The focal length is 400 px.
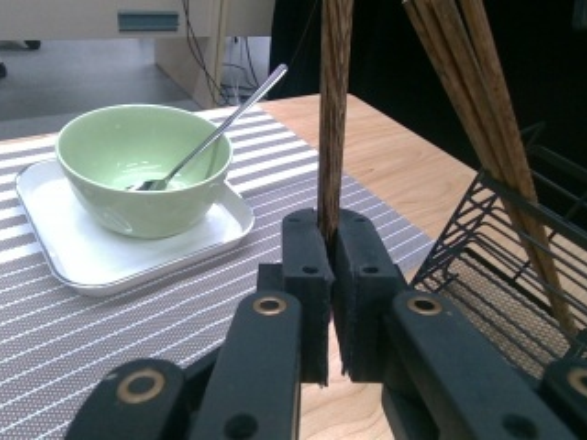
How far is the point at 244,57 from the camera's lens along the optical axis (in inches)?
71.46

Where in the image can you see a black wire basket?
(565,266)

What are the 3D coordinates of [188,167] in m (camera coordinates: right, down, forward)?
(-0.089, -0.044, 0.335)

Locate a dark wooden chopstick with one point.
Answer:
[334,110]

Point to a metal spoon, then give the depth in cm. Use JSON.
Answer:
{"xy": [215, 134], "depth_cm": 31.7}

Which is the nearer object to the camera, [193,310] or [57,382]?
[57,382]

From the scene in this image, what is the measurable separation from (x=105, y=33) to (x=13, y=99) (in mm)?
515

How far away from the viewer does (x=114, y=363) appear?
0.744 ft

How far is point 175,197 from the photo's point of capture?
0.25 metres

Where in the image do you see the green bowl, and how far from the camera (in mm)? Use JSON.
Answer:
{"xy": [142, 164], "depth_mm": 333}

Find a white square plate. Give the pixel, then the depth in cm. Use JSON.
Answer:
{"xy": [114, 263], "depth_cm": 27.8}

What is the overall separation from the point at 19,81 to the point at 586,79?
75.25 inches

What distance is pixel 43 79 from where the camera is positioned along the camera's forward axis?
1.65 m

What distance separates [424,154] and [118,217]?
390mm

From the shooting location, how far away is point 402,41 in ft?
3.79

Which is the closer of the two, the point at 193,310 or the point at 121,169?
the point at 193,310

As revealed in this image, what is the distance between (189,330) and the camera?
0.25 metres

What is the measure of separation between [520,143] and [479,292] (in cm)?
17.1

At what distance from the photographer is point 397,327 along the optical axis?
2.77 inches

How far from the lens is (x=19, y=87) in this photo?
156.7cm

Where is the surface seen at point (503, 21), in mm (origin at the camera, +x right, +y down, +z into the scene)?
(465, -442, 889)

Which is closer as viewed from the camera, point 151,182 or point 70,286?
point 70,286
